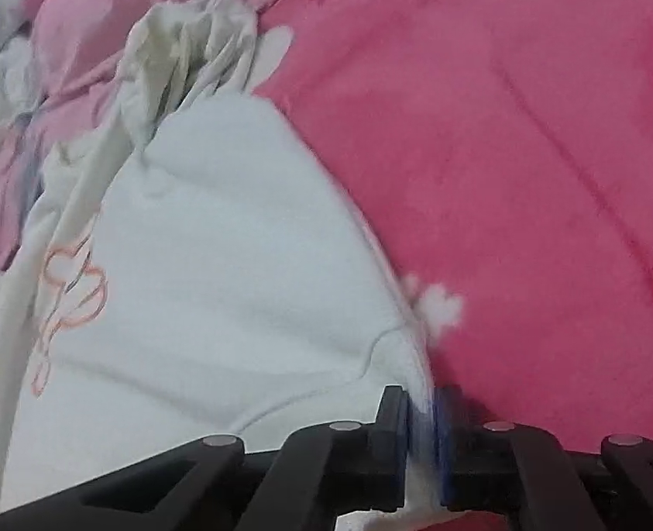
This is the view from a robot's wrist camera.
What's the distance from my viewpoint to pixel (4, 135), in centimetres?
81.3
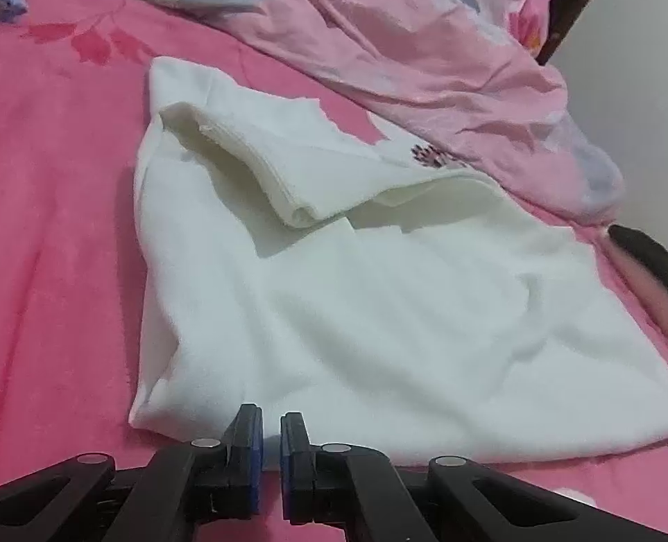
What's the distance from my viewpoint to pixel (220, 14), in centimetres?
52.4
